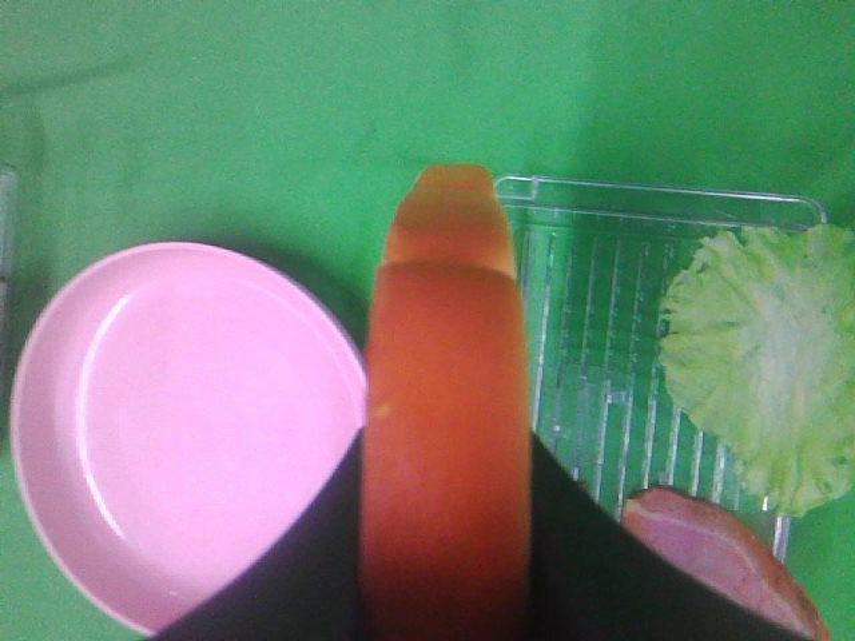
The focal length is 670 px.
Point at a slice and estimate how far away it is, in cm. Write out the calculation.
Location: (692, 533)
Edges: (631, 498), (814, 605)
Size in pixels = sqrt((814 - 631)^2 + (605 - 498)^2) = 212 px
Actual size: about 9.0 cm
Distance = focal length * actual size / size in pixels = 670 * 9.0 / 212 = 28.4 cm
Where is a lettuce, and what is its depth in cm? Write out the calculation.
Location: (758, 343)
Edges: (757, 229), (757, 494)
Size in pixels = 494 - 229 = 265 px
Actual size: about 11.0 cm
Distance = focal length * actual size / size in pixels = 670 * 11.0 / 265 = 27.8 cm
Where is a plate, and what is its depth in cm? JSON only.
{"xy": [189, 394], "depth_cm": 36.5}
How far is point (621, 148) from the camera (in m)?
0.317
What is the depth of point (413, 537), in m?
0.071
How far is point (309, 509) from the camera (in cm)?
9.0
